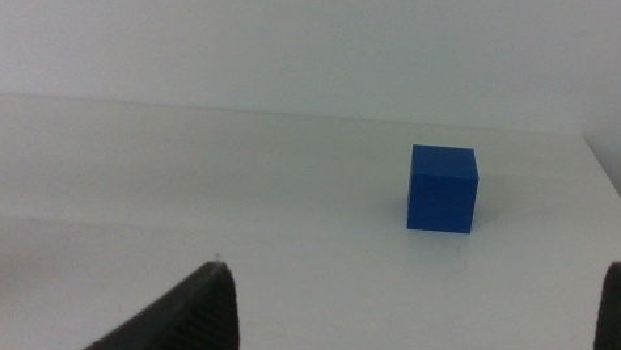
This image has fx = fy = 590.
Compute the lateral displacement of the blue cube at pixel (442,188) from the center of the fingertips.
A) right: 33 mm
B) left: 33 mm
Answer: A) right: 33 mm
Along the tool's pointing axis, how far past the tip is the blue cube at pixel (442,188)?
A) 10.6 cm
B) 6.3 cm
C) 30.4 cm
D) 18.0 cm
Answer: C) 30.4 cm
